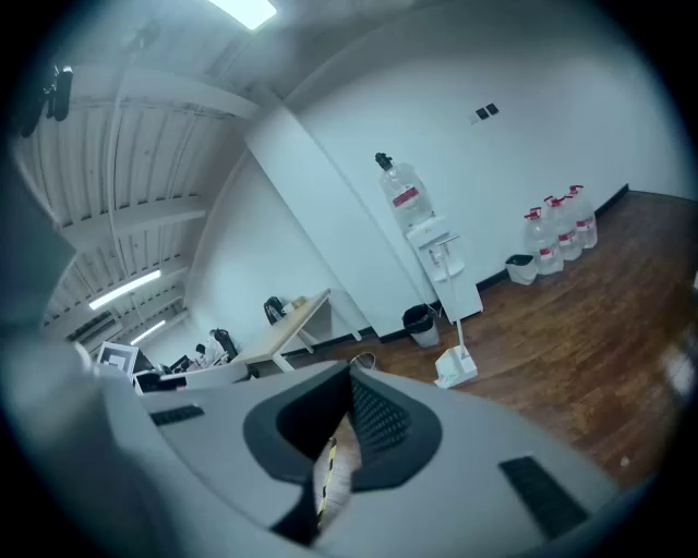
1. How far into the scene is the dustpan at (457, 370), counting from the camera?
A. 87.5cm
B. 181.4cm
A. 87.5cm
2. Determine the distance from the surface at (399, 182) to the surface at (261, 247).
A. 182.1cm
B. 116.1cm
A. 182.1cm
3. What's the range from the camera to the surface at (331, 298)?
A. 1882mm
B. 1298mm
A. 1882mm
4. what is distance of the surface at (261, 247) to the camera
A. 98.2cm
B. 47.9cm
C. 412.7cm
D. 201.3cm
D. 201.3cm
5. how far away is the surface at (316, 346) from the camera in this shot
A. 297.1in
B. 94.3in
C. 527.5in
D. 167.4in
B. 94.3in
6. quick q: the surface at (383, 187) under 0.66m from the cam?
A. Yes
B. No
B. No
